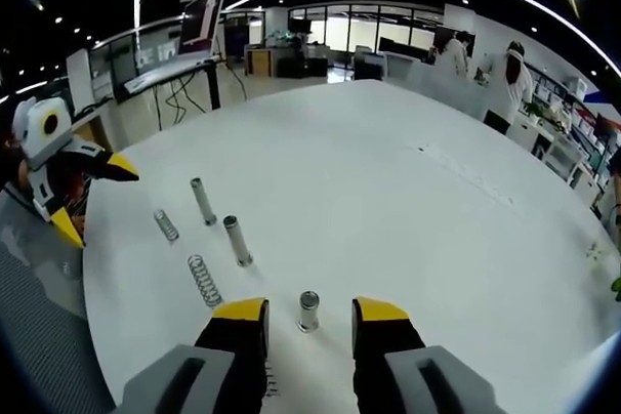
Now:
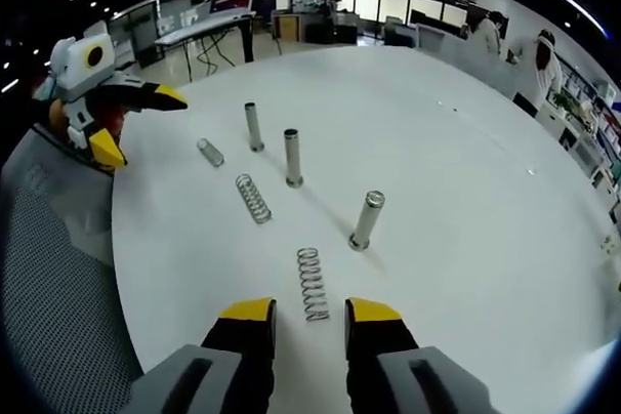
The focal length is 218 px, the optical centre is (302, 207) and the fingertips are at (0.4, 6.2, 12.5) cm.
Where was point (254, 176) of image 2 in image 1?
[205, 256]
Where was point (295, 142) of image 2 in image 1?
[237, 229]
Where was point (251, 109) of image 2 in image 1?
[198, 185]
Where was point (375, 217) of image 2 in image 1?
[315, 312]
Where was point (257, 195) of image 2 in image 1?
[208, 278]
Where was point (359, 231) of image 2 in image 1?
[303, 319]
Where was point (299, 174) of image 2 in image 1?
[247, 254]
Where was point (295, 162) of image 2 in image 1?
[241, 245]
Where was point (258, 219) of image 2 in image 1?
[210, 302]
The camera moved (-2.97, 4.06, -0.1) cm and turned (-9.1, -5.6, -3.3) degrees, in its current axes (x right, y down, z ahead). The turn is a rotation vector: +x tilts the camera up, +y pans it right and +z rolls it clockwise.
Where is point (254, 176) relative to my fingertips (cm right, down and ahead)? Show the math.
In image 1: (205, 256)
Lens distortion: too large to triangulate
Estimated depth ≈ 21.7 cm
Right of the camera = (x - centre x) · depth / focal length = (254 - 302) · 21.7 / 218 = -4.8 cm
Down from the camera = (y - centre y) · depth / focal length = (176 - 207) · 21.7 / 218 = -3.1 cm
Offset = (right, down, depth) - fingertips = (-4.8, -3.1, 21.7) - (0.4, 6.2, 12.5) = (-5.2, -9.3, 9.2) cm
Would the fingertips close on that exact spot? no
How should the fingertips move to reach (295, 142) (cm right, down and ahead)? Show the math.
In image 1: (237, 229)
Lens distortion: small
Corrected for the turn = (237, 229) rotated by (9.1, 5.6, 3.3) degrees = (260, 191)
Shift in y = 191 - 142 = 49 px
Pixels from centre = 191 - 207 = -16 px
Depth = (focal length · move down - pixels from centre · move ahead) / shift = (218 · 4.06 - (-16) · (-0.1)) / 49 = (885.08 - 1.6) / 49 = 883.48 / 49 = 18.0 cm
Right of the camera = (x - centre x) · depth / focal length = (295 - 302) · 18.0 / 218 = -0.6 cm
Down from the camera = (y - centre y) · depth / focal length = (142 - 207) · 18.0 / 218 = -5.4 cm
Offset = (right, down, depth) - fingertips = (-0.6, -5.4, 18.0) - (0.4, 6.2, 12.5) = (-1.0, -11.6, 5.5) cm
Would the fingertips close on that exact spot? no
